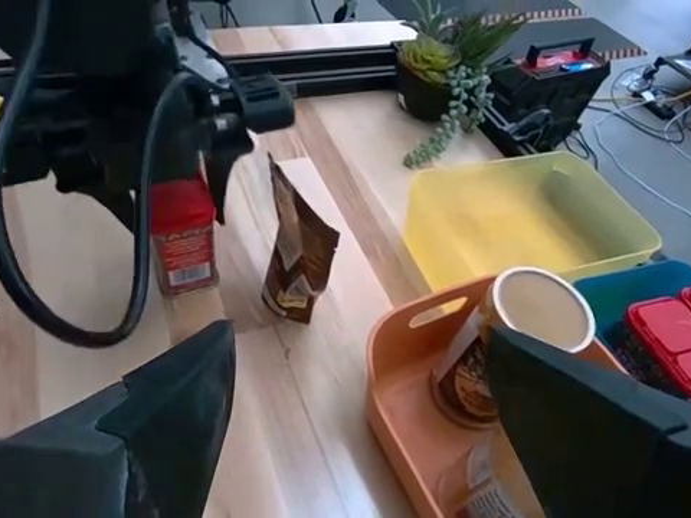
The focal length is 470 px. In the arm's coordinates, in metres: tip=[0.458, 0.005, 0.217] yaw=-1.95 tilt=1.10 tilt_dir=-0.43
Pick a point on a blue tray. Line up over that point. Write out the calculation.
Blue tray: at (651, 281)
Going straight down, the gripper lands: below the picture
Offset right in the picture ≈ 0.267 m
Offset up in the picture ≈ 0.175 m
Picture right, in the arm's axes = (cos(yaw), sin(yaw)) = (cos(-1.95), sin(-1.95)) = (-0.370, -0.929)
Picture up, in the arm's axes = (-sin(yaw), cos(yaw)) = (0.929, -0.370)
Move = offset right × picture right + offset up × picture up = 0.267 × (-0.370, -0.929) + 0.175 × (0.929, -0.370) = (0.064, -0.313) m
New position = tip + move = (0.458, 0.005) + (0.064, -0.313) = (0.522, -0.308) m
Length of the move = √(0.064² + (-0.313)²) = 0.319 m
Lined up to begin with (within 0.02 m)? 0.319 ≥ 0.02, so no
